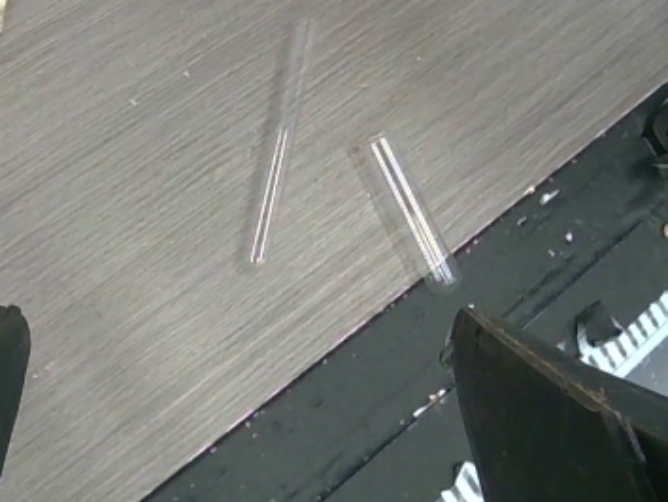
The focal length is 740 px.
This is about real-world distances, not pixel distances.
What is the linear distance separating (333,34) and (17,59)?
7.06 inches

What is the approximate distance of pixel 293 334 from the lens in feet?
1.344

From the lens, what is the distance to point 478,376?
139 mm

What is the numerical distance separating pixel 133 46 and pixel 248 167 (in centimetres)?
9.1

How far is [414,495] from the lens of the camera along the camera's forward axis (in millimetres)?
424

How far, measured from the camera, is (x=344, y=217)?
1.402 ft

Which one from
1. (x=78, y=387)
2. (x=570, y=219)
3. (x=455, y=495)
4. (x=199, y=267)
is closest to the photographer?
(x=78, y=387)

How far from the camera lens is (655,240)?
503 mm

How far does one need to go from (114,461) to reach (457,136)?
0.272 metres

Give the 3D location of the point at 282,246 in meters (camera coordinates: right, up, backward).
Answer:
(-0.030, 0.003, -0.412)

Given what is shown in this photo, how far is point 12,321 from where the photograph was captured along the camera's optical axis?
13.6cm

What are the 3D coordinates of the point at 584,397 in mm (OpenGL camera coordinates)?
(32, -19, -100)

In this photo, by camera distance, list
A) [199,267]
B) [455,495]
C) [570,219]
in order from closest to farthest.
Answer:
[199,267] < [455,495] < [570,219]

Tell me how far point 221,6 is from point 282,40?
3.9 cm

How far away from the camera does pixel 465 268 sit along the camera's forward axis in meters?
0.453

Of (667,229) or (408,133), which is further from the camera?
(667,229)

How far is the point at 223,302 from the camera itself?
0.397m

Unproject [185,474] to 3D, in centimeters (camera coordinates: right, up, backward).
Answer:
(-7.7, -11.6, -38.1)

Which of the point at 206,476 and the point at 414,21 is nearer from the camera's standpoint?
the point at 206,476

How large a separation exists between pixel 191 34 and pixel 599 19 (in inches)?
10.91

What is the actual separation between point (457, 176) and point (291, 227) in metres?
0.111

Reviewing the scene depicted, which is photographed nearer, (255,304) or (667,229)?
(255,304)

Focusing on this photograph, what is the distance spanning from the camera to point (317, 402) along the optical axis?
41.1cm
